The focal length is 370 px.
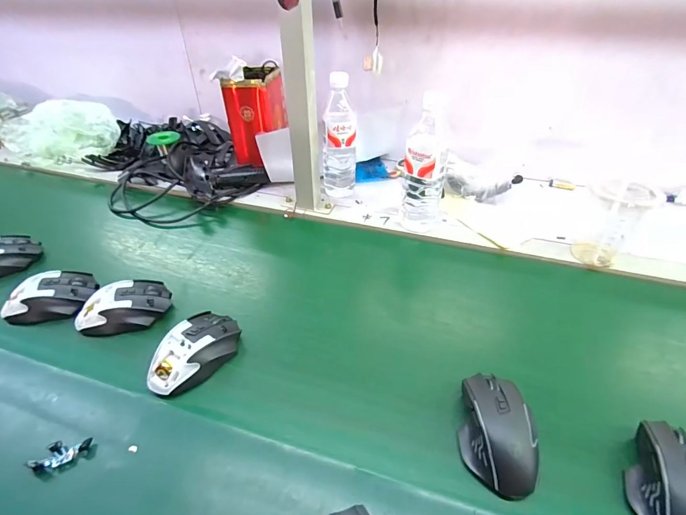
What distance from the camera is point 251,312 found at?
53.6 cm

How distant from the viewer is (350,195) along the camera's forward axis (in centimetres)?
76.6

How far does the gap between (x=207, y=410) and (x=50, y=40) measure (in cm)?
133.6

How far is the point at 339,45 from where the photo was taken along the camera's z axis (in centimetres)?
78.7

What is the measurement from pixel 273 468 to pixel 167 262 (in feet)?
1.264

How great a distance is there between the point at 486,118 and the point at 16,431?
885 mm

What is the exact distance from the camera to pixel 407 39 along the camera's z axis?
72.4 cm

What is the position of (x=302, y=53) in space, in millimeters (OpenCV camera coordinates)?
(-59, -295, 542)

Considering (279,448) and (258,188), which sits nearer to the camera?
(279,448)

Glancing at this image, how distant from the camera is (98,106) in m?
0.960

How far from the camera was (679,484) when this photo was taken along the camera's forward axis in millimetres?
319

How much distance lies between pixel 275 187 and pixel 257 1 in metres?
0.392

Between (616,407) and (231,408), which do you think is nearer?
(231,408)

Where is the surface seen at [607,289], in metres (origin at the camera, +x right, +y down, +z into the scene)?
(0.422, 0.052, 0.596)

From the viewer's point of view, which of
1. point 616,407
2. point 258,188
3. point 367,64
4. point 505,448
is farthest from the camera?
point 258,188

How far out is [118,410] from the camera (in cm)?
40.1

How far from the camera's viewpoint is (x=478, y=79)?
2.463 feet

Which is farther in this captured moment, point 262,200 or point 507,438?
point 262,200

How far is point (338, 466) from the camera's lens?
0.361 m

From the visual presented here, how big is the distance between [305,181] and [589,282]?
50.7 cm

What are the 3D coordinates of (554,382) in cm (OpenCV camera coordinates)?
(36.6, 21.5, 64.4)

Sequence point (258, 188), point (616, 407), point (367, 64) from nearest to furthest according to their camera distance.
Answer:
point (367, 64) < point (616, 407) < point (258, 188)

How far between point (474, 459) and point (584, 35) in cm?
74.7
